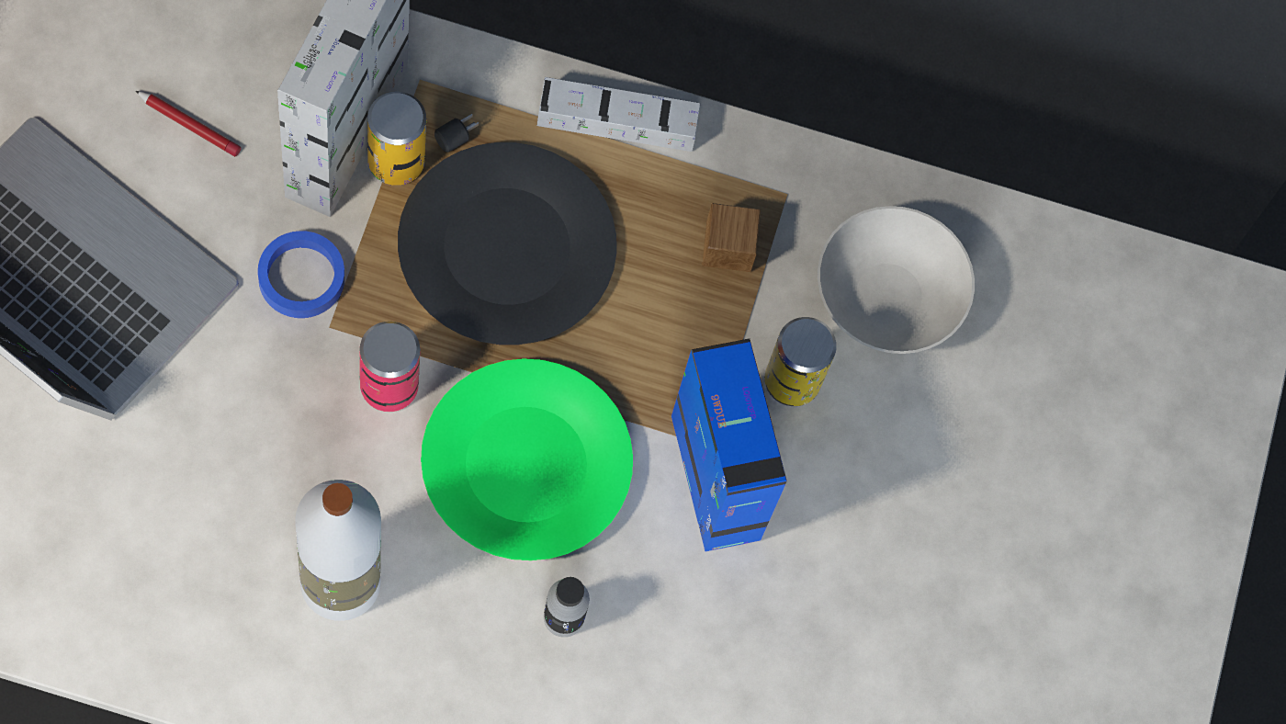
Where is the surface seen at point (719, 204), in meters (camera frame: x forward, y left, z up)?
(3.298, -0.088, 0.181)

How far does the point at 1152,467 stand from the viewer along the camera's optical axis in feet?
10.81

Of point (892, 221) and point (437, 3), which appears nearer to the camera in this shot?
point (892, 221)

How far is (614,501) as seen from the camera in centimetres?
320.0

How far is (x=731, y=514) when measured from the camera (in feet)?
10.13

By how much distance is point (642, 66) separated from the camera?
13.083 feet

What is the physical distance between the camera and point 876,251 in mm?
3350

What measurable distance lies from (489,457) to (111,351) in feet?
1.44

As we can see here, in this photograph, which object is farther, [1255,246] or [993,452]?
[1255,246]

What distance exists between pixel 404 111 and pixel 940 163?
103.1cm

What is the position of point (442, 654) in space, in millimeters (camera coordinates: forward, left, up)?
(3145, 220, -321)

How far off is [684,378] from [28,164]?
80.5 centimetres

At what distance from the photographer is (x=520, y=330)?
326.9cm

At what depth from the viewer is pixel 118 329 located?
3229 millimetres

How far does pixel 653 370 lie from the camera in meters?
3.28

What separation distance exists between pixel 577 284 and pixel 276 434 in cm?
38.4

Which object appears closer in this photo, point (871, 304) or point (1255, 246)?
point (871, 304)
